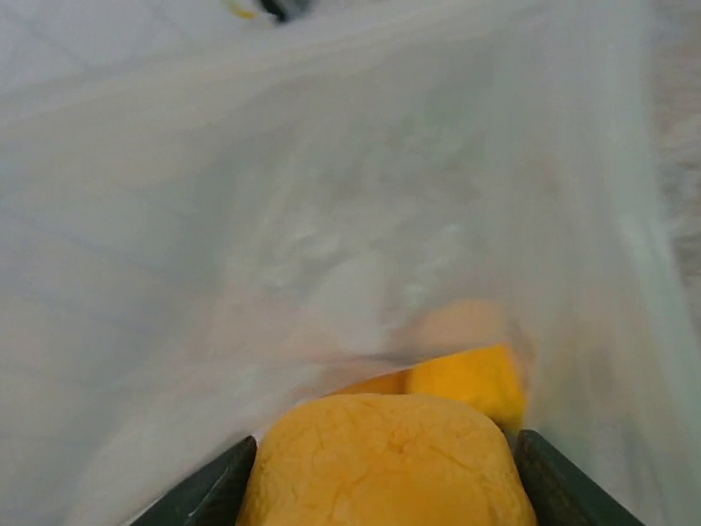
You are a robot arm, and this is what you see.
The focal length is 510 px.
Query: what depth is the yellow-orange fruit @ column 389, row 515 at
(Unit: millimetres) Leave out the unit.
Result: 73
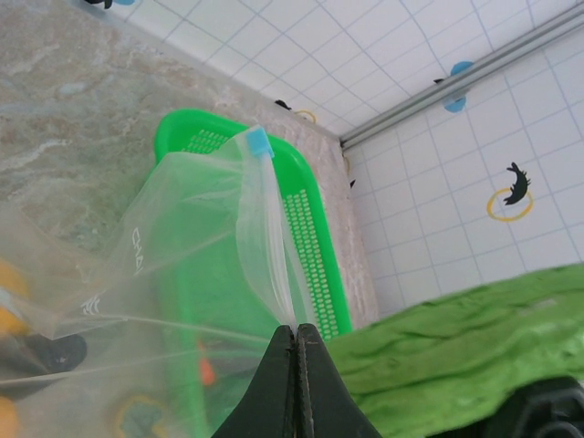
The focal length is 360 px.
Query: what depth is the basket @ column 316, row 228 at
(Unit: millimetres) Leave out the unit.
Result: 526
